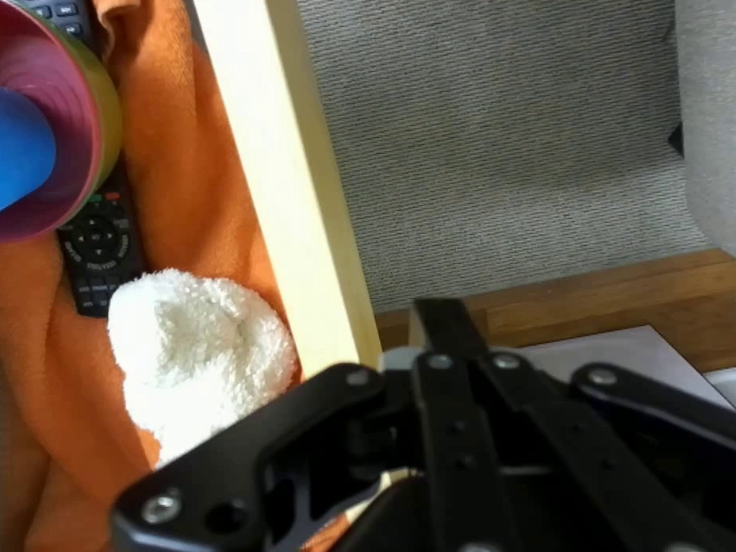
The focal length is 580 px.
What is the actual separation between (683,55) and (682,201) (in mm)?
376

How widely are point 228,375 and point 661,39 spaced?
85.0 cm

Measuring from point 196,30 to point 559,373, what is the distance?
815 mm

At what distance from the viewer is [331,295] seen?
0.21 meters

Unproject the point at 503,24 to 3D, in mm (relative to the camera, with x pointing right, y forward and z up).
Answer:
(196, 866, 367)

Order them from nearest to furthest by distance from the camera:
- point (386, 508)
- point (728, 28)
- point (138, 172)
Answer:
1. point (386, 508)
2. point (138, 172)
3. point (728, 28)

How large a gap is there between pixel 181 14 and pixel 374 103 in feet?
1.97

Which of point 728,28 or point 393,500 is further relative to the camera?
point 728,28

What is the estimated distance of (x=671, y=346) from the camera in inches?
38.72

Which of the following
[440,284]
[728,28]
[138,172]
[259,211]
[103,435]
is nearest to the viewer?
[259,211]

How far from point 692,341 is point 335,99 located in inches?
29.60

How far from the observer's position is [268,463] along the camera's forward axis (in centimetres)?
9.4

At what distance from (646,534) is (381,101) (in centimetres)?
88.0

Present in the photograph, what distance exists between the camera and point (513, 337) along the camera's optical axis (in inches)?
41.51

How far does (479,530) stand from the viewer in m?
0.07

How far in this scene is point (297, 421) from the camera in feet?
0.34

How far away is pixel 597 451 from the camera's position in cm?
9.3

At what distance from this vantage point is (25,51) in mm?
297

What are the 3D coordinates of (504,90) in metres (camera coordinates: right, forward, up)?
(0.206, 0.902, 0.282)

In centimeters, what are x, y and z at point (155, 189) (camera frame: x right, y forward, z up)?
(-13.1, 35.2, 5.3)

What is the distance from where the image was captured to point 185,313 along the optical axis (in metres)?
0.31

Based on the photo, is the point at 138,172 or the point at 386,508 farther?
the point at 138,172

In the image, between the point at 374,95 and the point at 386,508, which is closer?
the point at 386,508
